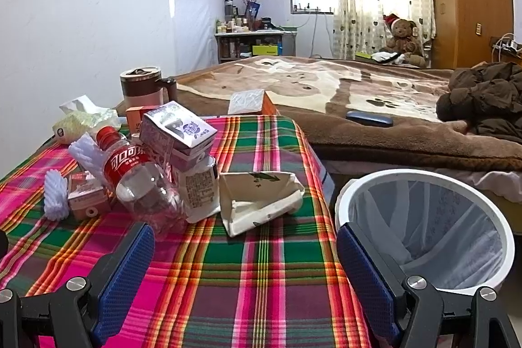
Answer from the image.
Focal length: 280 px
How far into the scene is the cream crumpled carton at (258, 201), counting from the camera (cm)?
The depth of the cream crumpled carton at (258, 201) is 30.2 centimeters.
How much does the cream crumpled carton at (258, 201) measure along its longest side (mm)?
The real-world length of the cream crumpled carton at (258, 201) comes to approximately 91 millimeters.
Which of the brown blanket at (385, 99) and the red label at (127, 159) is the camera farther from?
When the brown blanket at (385, 99) and the red label at (127, 159) are compared by camera distance, the farther is the brown blanket.
